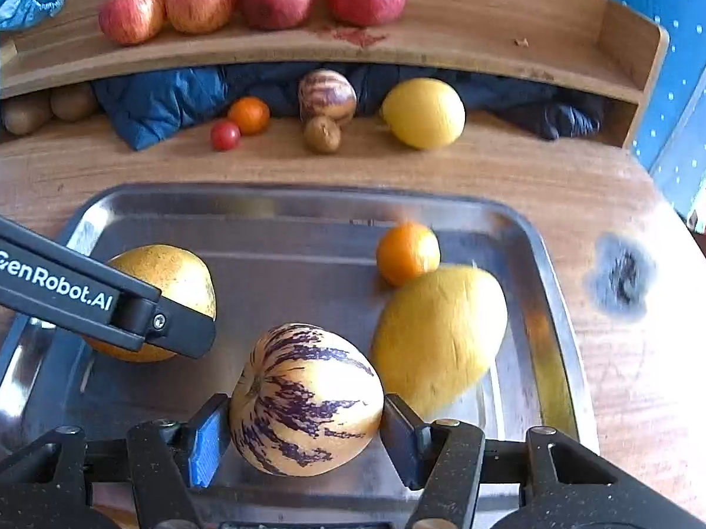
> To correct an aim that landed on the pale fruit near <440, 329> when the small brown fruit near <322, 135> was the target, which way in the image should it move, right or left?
left
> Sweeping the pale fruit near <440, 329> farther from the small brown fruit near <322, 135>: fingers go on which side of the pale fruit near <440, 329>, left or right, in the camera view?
left
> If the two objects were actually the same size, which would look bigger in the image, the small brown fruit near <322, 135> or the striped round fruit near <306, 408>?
the striped round fruit
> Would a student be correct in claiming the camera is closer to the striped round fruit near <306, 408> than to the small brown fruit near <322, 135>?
yes
